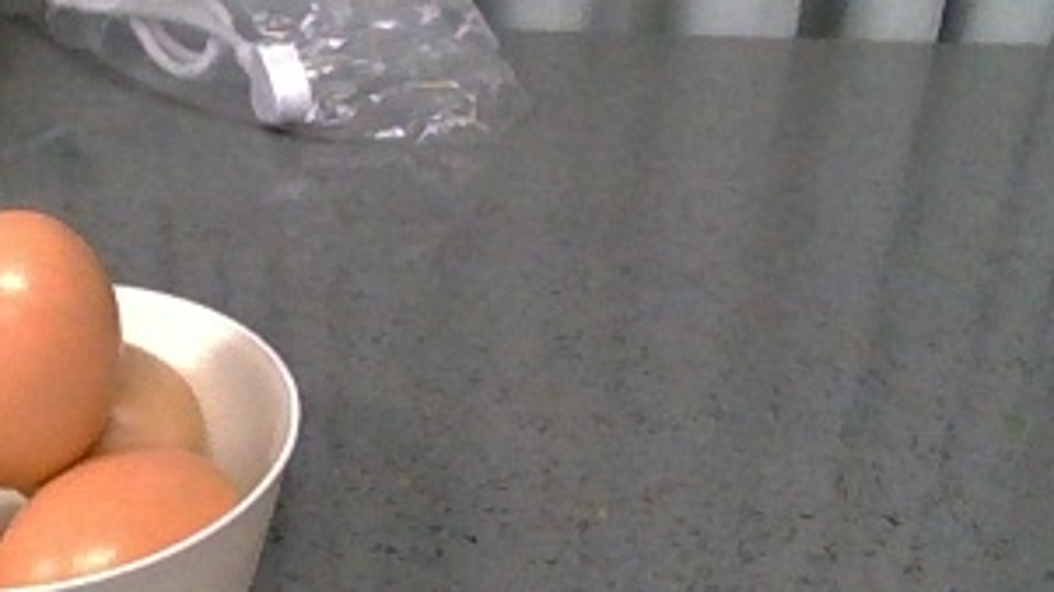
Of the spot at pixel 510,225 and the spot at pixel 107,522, the spot at pixel 107,522 is higher.
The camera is 20.4cm above the work surface.
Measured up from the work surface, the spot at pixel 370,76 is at 2.4cm.
